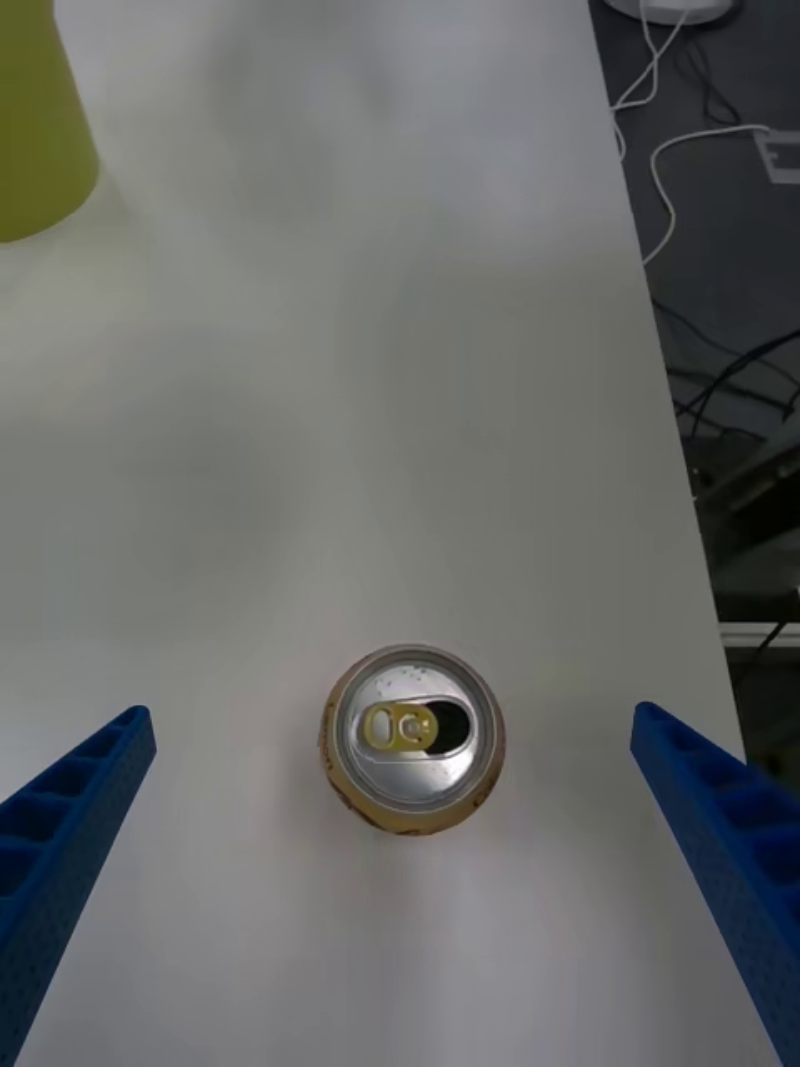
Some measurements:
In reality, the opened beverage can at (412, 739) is 6.3 centimetres wide.
